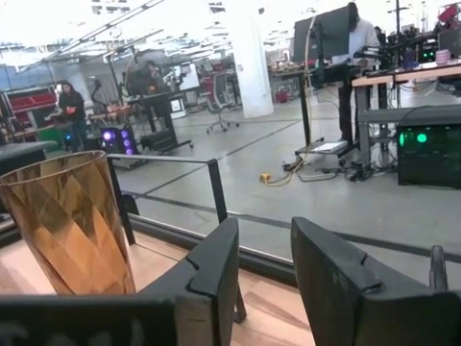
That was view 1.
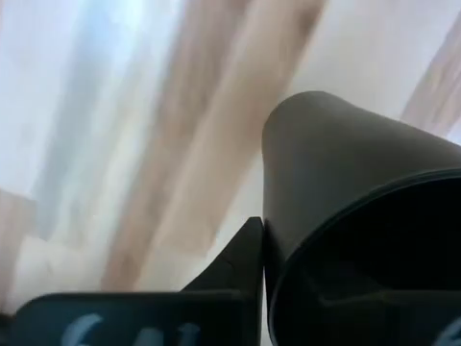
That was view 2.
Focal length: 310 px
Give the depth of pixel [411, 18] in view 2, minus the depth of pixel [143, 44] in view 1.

-474 cm

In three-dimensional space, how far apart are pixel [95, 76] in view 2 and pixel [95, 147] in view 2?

5 cm

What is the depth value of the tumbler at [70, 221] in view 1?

26 cm

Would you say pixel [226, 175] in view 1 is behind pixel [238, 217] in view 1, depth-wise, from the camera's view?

yes

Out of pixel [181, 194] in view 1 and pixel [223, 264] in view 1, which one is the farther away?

pixel [181, 194] in view 1

